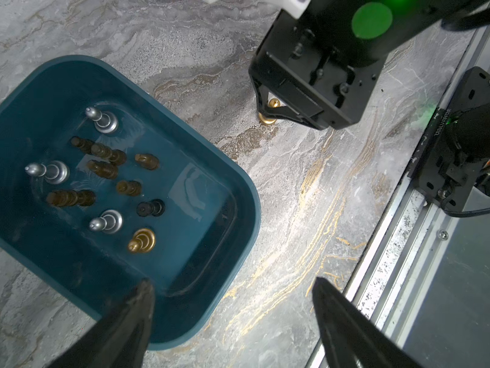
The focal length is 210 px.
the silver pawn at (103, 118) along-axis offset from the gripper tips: 165 mm
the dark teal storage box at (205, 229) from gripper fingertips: 147 mm
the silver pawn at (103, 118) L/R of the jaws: left
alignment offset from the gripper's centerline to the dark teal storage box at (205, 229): 34 mm to the left / 72 mm down
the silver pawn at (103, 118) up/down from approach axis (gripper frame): 37 mm up
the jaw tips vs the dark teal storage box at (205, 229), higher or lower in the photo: lower
